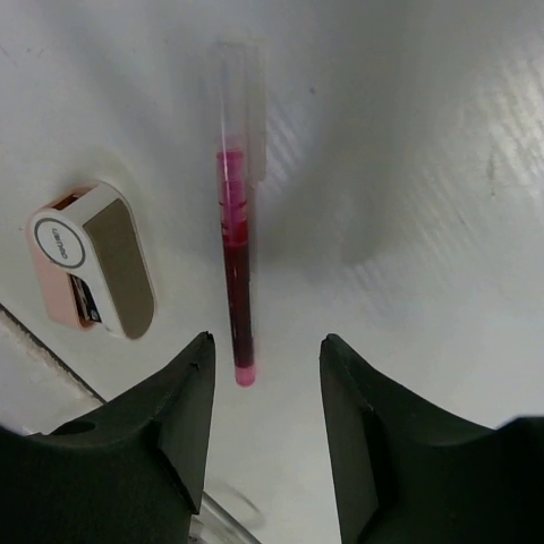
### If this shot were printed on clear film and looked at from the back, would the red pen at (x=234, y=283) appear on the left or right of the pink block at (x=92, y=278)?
Left

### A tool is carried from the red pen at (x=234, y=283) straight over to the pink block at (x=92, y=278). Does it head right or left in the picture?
Left

